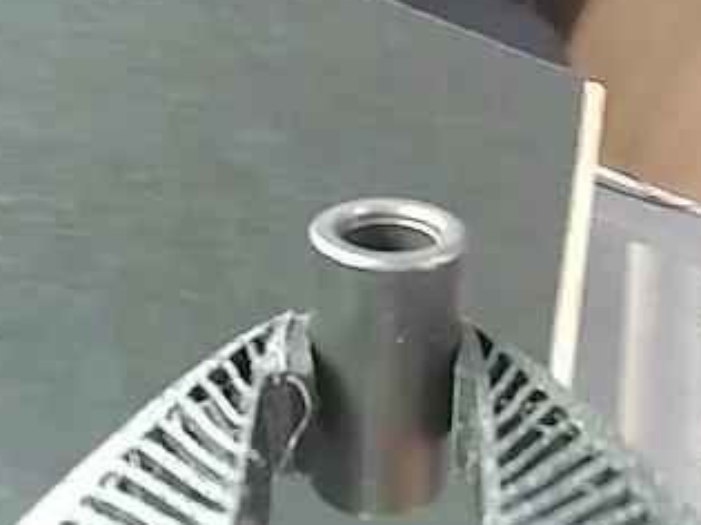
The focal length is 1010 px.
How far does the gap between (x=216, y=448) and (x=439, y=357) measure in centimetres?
3.2

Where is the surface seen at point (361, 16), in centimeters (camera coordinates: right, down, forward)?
(0.5, -10.5, 42.7)

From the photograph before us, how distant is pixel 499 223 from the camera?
0.370m

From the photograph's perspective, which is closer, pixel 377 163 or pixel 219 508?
pixel 219 508

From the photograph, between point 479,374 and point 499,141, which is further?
point 499,141

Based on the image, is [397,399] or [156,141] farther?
[156,141]

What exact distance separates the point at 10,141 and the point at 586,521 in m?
0.274

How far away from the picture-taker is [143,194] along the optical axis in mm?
329

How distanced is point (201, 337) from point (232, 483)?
0.202 meters

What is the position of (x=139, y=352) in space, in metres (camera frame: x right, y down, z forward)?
(-0.059, 0.025, 0.291)

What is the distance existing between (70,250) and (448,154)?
0.491 feet

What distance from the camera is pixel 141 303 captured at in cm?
30.2

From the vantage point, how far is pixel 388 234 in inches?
5.23

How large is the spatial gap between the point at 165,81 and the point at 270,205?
0.216 ft

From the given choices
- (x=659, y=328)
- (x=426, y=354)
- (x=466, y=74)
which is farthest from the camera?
(x=659, y=328)

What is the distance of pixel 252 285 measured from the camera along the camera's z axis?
1.045 ft

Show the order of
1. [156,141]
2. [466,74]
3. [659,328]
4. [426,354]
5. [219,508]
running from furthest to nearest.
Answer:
[659,328] → [466,74] → [156,141] → [426,354] → [219,508]

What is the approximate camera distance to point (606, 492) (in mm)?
98

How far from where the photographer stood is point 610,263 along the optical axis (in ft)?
4.532

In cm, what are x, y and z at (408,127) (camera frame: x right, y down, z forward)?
(2.2, -5.2, 39.0)

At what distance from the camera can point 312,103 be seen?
0.382 m

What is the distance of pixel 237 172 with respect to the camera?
1.141 ft
